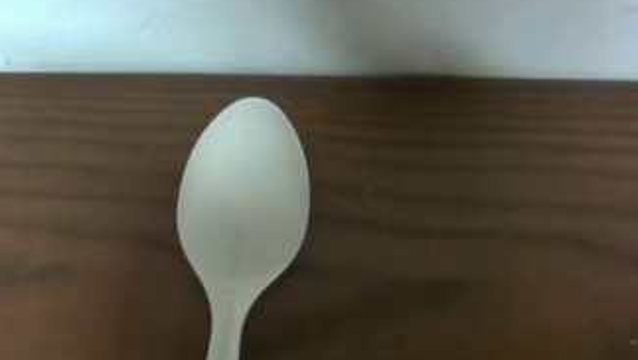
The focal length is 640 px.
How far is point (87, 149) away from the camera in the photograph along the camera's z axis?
0.189m

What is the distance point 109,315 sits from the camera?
17.0 centimetres

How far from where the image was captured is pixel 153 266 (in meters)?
0.178

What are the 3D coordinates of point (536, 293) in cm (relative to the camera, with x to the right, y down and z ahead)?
(5.9, 3.2, 19.0)

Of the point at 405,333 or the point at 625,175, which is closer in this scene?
the point at 405,333

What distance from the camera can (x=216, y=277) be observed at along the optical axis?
0.178 m

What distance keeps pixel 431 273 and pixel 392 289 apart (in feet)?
0.040

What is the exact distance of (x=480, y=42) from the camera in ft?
0.681

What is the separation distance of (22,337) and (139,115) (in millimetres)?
76

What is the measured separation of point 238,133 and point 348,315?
0.063 meters

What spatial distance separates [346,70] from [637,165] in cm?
9.0

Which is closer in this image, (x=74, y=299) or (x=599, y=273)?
(x=74, y=299)

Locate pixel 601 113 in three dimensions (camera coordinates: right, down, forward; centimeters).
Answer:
(8.5, -2.0, 21.6)

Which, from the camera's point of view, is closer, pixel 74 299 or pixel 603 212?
pixel 74 299

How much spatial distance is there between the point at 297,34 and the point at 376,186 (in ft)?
0.171

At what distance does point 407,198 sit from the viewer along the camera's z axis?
19.6 centimetres

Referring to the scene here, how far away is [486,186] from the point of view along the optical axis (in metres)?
0.201

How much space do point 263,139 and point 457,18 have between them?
6.7 centimetres

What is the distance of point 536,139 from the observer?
0.210 m

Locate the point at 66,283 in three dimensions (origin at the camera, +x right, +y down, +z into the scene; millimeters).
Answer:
(-72, 29, 172)

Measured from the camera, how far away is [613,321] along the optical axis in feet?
0.623
